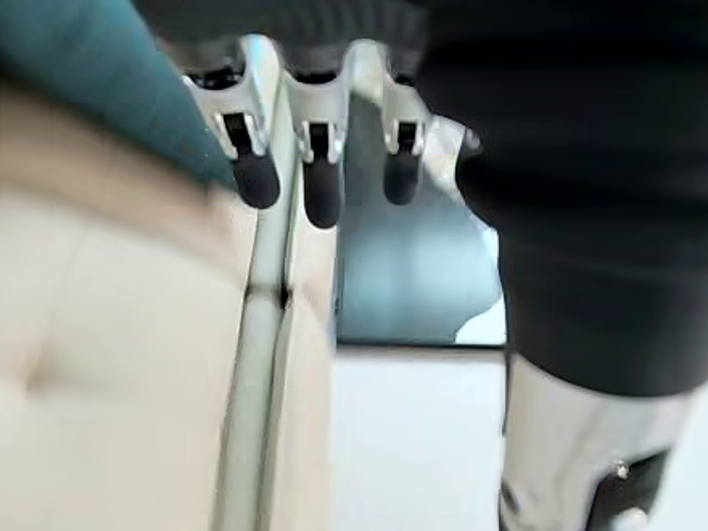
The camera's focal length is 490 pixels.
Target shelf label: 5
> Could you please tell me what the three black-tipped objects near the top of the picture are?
They appear to be the fingers of a robotic hand.
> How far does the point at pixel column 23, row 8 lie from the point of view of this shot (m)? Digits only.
0.455
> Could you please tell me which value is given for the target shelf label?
The target shelf label is 5.
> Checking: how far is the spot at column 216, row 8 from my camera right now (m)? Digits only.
0.098
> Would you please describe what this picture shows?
A blurry close-up shows black and silver robotic fingers in front of pale cream surfaces, with a teal area at the upper left and a bluish-grey panel behind.
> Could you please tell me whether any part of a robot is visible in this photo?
Yes, it is.
